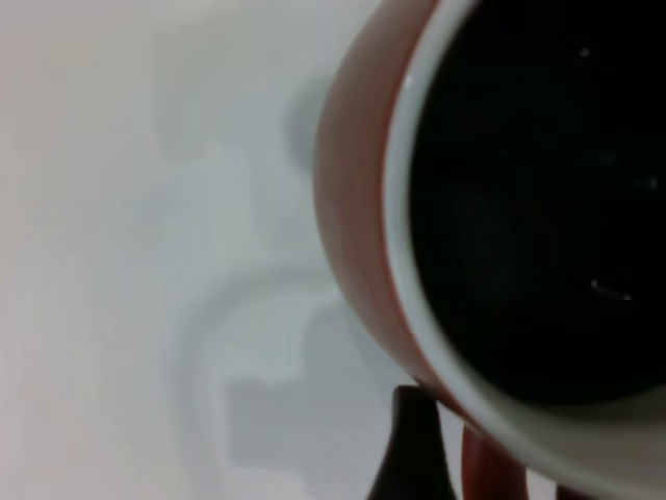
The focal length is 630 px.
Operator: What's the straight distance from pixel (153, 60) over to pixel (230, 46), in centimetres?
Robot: About 2.1 centimetres
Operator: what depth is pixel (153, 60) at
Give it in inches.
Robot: About 6.8 inches
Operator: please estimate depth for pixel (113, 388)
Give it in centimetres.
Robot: About 18.3 centimetres
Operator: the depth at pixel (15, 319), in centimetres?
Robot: About 17.9 centimetres
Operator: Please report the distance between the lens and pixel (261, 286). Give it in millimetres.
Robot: About 183 millimetres
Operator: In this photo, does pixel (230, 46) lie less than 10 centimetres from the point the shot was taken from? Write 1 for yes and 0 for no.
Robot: 0
